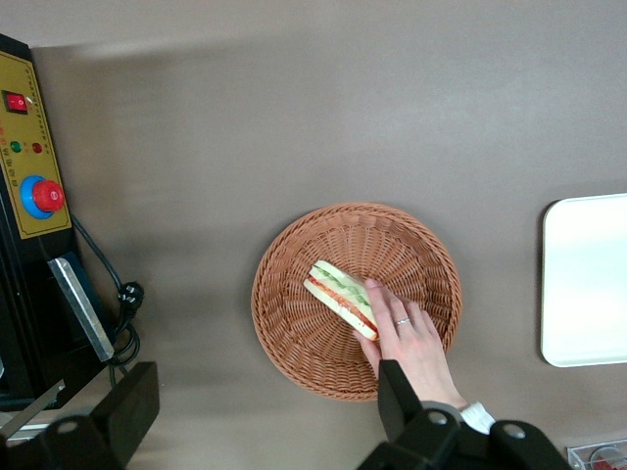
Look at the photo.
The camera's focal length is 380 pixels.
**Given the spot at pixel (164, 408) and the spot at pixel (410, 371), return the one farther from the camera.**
The spot at pixel (164, 408).

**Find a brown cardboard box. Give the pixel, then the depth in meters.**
This image doesn't seem to have a brown cardboard box in it.

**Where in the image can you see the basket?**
(295, 334)

